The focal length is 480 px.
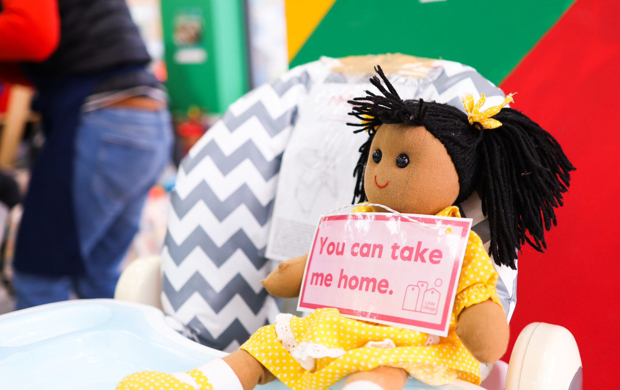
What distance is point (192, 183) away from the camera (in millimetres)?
722

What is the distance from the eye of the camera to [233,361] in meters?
0.48

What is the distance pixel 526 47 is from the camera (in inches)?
26.3

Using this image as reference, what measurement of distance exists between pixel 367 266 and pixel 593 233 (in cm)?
36

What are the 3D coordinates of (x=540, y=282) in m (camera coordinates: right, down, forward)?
(0.33, 0.13, 0.68)

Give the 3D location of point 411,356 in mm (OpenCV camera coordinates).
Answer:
(89, 142, 421)

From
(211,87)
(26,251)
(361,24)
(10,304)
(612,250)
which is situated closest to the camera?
(612,250)

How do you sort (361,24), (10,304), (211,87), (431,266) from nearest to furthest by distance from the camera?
1. (431,266)
2. (361,24)
3. (10,304)
4. (211,87)

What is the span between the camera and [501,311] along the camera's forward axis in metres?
0.42

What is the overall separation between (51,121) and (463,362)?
99 centimetres

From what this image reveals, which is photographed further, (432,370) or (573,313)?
(573,313)

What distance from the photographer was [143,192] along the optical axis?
3.88 ft

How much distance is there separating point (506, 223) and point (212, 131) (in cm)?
46

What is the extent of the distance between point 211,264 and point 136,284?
13 centimetres

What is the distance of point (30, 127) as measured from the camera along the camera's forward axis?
1.85 meters

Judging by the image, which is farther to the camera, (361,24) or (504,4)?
(361,24)

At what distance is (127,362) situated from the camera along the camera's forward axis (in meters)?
0.60

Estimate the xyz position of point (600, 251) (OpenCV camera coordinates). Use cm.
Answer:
(39, 8, 63)

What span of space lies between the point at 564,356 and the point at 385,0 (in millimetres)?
598

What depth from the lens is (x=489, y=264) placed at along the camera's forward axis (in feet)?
1.46

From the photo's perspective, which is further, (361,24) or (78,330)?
(361,24)

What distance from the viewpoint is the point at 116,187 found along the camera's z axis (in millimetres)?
1072

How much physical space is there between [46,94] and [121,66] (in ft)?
0.59
